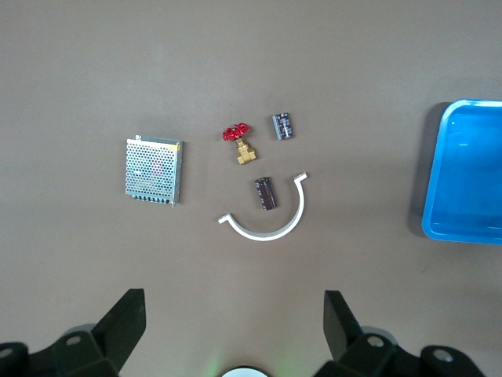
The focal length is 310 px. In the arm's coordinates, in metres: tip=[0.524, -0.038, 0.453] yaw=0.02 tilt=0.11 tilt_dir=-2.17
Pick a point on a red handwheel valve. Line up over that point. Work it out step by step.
Red handwheel valve: pixel (234, 133)
Where the gripper would land: (262, 184)
Offset right in the picture ≈ -0.049 m
Offset up in the picture ≈ 0.099 m
Picture right, in the arm's axes = (cos(yaw), sin(yaw)) = (cos(0.02), sin(0.02)) = (1.000, 0.020)
Picture up, in the arm's axes = (-sin(yaw), cos(yaw)) = (-0.020, 1.000)
Move = offset right × picture right + offset up × picture up = -0.049 × (1.000, 0.020) + 0.099 × (-0.020, 1.000) = (-0.051, 0.098) m
Goal = tip + move = (0.524, -0.038) + (-0.051, 0.098) = (0.473, 0.060) m
Distance to move = √((-0.051)² + 0.098²) = 0.110 m
Lined up before the move (within 0.02 m)? 0.110 ≥ 0.02, so no
